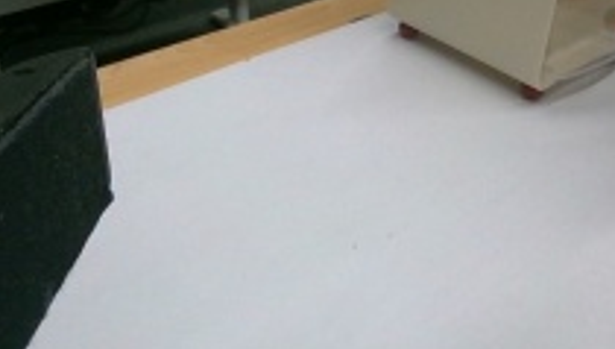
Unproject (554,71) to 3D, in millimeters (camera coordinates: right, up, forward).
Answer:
(165, 68, 413)

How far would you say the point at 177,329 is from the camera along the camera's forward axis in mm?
284

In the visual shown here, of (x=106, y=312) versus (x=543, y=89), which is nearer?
(x=106, y=312)

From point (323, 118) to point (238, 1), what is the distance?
161.0cm

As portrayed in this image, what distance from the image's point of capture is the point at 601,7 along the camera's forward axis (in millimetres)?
405

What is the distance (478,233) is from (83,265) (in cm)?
19.7

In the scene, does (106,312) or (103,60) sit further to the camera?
(103,60)

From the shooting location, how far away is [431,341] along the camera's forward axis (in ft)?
0.91

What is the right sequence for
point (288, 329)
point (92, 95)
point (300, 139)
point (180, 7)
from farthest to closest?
point (180, 7) > point (300, 139) > point (288, 329) > point (92, 95)

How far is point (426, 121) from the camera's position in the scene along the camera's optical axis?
41.3 cm

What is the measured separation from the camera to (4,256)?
73 millimetres

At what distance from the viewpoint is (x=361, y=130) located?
1.332ft

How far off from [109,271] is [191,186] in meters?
0.07

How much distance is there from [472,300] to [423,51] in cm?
25.6

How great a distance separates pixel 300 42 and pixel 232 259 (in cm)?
24.4

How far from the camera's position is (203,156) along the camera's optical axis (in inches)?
15.27

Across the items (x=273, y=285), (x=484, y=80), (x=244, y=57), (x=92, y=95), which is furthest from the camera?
(x=244, y=57)

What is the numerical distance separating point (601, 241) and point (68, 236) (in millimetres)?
296

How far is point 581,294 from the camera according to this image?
29.5 centimetres

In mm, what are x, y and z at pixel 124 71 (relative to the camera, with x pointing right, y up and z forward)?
(-146, 83, 507)

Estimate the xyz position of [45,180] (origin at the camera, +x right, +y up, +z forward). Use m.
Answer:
(-0.033, -0.001, 0.080)

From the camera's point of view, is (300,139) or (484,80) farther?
(484,80)

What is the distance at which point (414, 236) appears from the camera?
0.33 m
